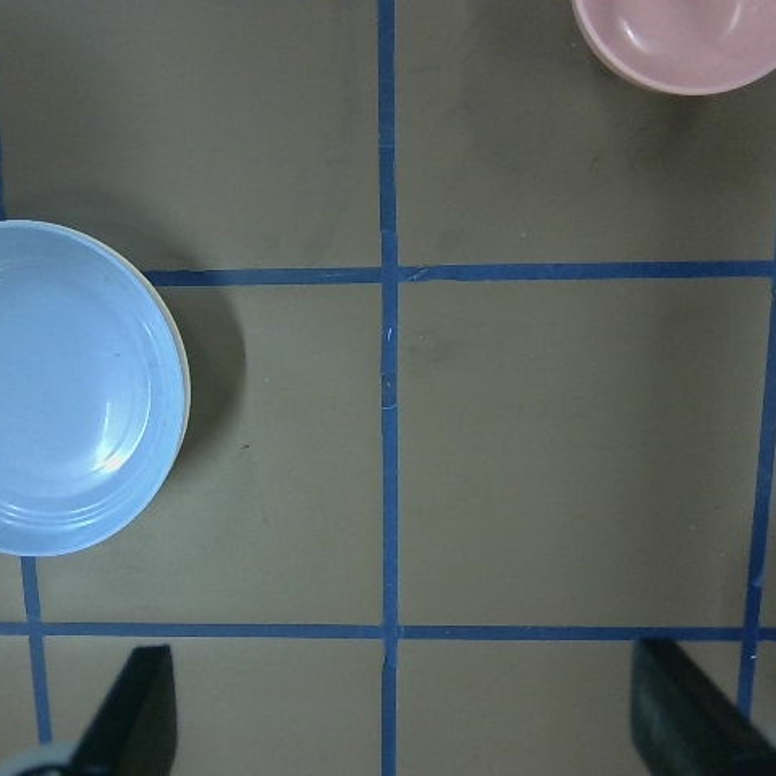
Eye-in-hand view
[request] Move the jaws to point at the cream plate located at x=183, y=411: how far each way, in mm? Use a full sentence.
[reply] Getting the TCP in line with the cream plate takes 109 mm to the left and 16 mm up.
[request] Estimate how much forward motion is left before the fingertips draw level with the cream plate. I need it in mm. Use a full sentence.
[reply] To be level with the cream plate, the gripper must still advance 287 mm.
